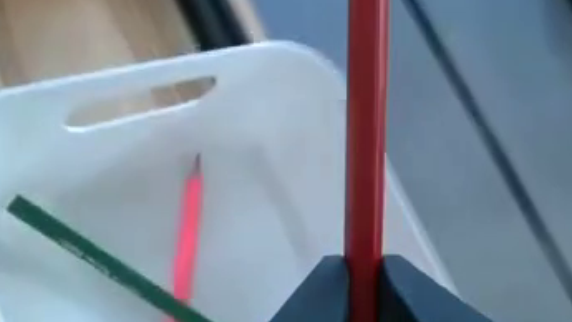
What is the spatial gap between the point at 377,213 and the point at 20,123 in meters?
0.120

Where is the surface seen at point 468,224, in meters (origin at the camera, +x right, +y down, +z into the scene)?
(0.526, 0.184, 1.514)

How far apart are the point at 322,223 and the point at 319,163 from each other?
0.096 feet

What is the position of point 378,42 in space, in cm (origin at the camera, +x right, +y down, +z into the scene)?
(1.8, -2.2, 10.1)

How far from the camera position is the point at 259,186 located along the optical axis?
0.852 ft

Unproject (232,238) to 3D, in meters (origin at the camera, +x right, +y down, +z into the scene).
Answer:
(-0.024, 0.036, 0.249)

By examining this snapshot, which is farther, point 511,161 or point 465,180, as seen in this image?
point 511,161

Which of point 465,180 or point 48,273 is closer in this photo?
point 48,273

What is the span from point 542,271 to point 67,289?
164.0cm

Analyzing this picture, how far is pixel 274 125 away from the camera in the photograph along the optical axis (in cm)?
23.8

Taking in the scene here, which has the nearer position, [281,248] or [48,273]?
[48,273]

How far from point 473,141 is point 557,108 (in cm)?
52.5

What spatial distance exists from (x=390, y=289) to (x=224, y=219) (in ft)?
0.553

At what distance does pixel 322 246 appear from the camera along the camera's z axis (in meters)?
0.251

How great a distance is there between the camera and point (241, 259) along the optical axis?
0.809 ft

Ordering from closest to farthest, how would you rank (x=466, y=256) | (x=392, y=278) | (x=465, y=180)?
(x=392, y=278), (x=466, y=256), (x=465, y=180)

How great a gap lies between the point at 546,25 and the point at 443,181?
3.457ft

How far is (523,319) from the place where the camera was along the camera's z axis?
1.462 meters

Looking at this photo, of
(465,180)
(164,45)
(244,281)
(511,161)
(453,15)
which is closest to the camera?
(244,281)

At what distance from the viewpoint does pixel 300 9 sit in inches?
61.87

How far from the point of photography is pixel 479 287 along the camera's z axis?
1.437m

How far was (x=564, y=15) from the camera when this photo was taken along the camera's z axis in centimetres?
225.3

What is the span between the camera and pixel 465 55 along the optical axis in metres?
1.833
